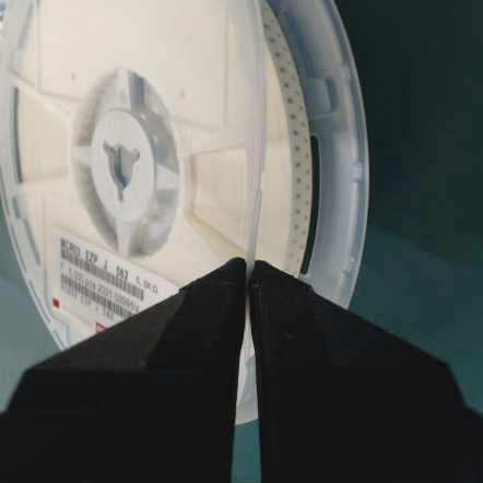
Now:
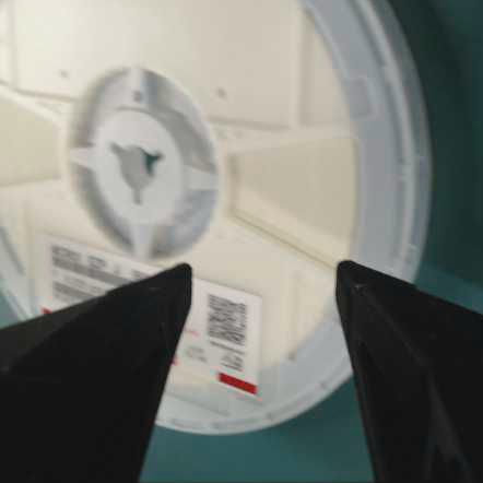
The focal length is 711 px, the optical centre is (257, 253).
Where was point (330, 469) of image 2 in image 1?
hidden
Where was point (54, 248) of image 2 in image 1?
[62, 241]
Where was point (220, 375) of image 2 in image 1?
hidden
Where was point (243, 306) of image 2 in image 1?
hidden
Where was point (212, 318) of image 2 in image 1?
hidden
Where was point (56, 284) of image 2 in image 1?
[62, 276]
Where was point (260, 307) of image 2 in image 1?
hidden
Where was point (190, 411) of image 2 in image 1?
hidden
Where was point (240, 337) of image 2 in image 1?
hidden
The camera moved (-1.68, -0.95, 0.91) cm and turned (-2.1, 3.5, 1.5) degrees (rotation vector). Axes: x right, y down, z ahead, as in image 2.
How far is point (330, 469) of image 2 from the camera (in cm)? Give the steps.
Same point in image 1: hidden, so can't triangulate
Depth ≈ 21.8 cm
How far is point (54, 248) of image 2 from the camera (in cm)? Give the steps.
Same point in image 1: (62, 241)
Lens distortion: small
Corrected for the turn = (62, 241) rotated by (2.1, -3.5, -1.5) degrees = (14, 220)
Parallax in x = 14 - 54 = -40 px
Pixels from centre = 14 - 257 = -243 px
Depth = (focal length * move right - pixels from centre * move ahead) / parallax = (711 * (-1.68) - (-243) * 0.91) / (-40) = (-1194.48 - (-221.13)) / (-40) = -973.35 / (-40) = 24.3 cm
